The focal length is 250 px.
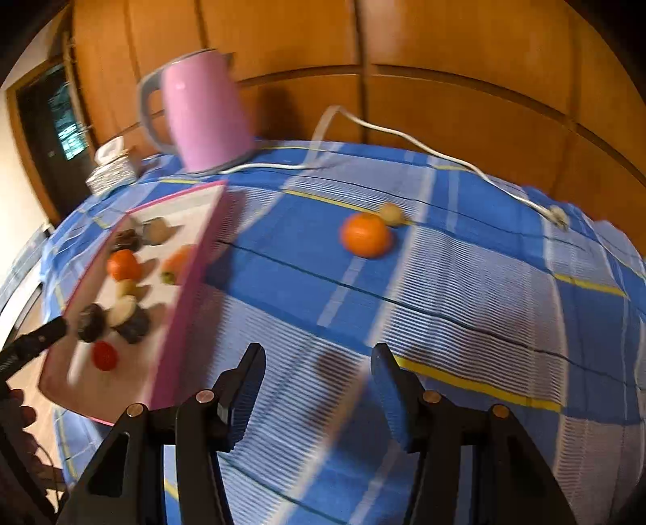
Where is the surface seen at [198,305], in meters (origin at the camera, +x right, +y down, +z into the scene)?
(-0.102, 0.021, 0.195)

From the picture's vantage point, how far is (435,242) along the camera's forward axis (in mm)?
225

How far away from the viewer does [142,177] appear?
53.4 centimetres

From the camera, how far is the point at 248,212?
0.283m

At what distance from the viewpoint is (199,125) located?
322mm

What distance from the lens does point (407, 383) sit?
8.2cm

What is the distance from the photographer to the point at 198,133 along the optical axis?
1.088ft

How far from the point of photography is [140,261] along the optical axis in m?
0.248

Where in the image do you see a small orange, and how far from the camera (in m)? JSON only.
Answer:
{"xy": [366, 235], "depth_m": 0.202}

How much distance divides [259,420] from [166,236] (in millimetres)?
254

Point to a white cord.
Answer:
[423, 149]

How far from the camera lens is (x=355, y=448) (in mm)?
117

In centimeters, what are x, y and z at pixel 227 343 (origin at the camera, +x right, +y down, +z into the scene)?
(-6.6, 4.6, 17.0)

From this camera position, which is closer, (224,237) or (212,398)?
(212,398)

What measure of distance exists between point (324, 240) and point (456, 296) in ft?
0.438

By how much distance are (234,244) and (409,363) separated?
0.198 metres

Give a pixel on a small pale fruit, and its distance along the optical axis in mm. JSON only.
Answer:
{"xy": [392, 213], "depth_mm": 235}

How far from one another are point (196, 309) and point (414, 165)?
356 mm

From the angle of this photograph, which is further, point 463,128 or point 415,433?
point 463,128

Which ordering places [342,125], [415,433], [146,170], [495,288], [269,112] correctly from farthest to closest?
[146,170]
[269,112]
[342,125]
[495,288]
[415,433]
